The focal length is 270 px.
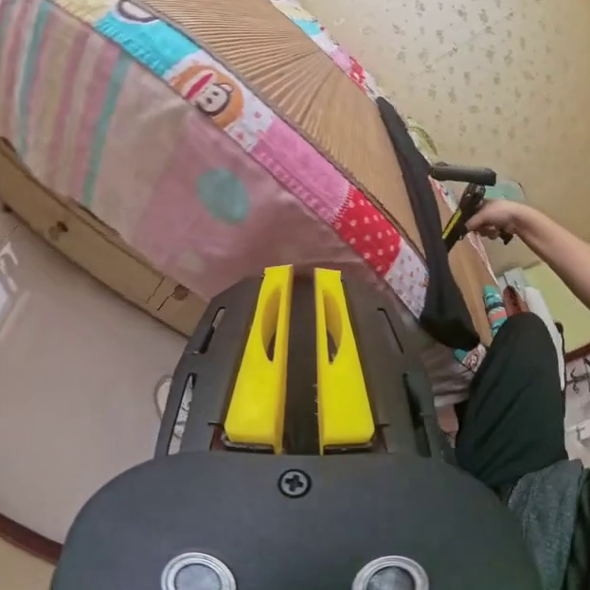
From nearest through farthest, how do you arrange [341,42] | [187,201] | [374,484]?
[374,484]
[187,201]
[341,42]

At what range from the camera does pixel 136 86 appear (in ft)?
0.53

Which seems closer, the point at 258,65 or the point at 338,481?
the point at 338,481

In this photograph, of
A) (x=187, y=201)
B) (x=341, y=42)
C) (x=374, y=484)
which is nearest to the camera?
(x=374, y=484)

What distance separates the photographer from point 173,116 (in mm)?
189

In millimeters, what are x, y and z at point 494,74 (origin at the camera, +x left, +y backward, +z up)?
(-1284, -1032, 1400)

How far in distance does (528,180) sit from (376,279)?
2254 millimetres

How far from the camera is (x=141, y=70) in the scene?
152 millimetres

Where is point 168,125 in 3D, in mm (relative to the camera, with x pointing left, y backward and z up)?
(117, -195, 150)

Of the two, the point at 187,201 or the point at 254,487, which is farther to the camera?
the point at 187,201

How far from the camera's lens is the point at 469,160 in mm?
1551

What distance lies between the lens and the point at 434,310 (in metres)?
0.38

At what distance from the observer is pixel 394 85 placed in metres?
1.31

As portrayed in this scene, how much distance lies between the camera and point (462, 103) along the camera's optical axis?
1268 mm

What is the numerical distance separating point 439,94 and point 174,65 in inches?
74.07

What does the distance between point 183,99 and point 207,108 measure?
0.079 ft

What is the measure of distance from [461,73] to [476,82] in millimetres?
125

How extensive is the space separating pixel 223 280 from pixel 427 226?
0.40 metres

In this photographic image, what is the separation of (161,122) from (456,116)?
6.487ft

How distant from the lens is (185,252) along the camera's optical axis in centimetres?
30.6

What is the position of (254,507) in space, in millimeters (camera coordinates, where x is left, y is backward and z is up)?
(9, -45, -44)

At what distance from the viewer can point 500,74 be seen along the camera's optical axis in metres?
1.01

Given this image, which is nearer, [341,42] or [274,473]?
[274,473]
